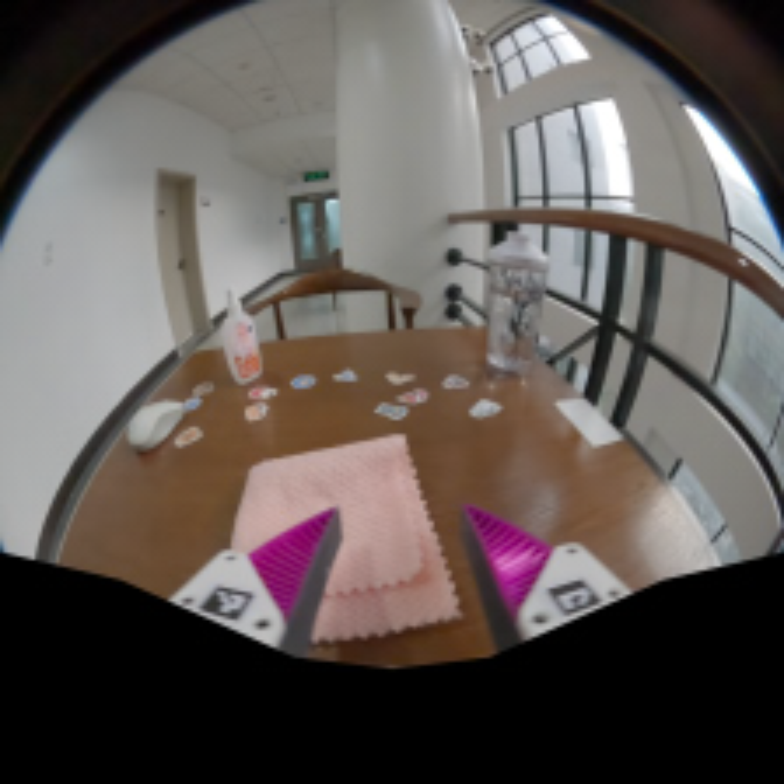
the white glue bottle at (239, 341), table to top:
5.1in
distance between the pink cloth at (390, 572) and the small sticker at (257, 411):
11.1in
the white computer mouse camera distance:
11.9in
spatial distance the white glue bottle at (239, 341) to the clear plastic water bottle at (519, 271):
15.8in
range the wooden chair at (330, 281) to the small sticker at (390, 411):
33.6in
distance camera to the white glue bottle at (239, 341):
16.1in
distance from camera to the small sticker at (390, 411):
14.5in
